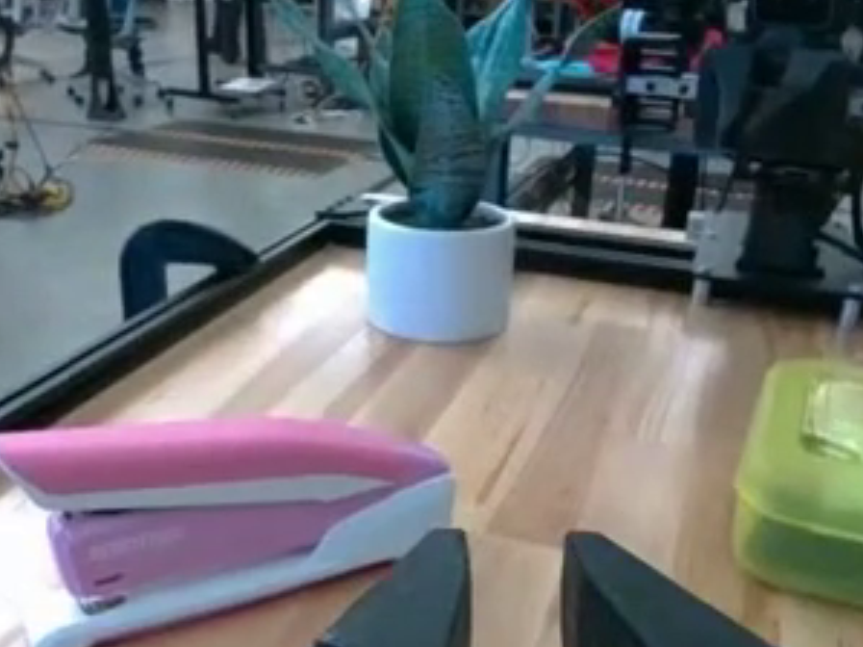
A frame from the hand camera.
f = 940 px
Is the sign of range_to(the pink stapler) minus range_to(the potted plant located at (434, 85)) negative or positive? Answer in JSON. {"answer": "negative"}
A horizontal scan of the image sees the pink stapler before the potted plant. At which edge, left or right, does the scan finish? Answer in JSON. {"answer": "right"}
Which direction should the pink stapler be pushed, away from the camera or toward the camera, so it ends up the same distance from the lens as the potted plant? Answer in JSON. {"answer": "away from the camera"}
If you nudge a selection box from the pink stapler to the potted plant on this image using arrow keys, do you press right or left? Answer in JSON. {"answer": "right"}
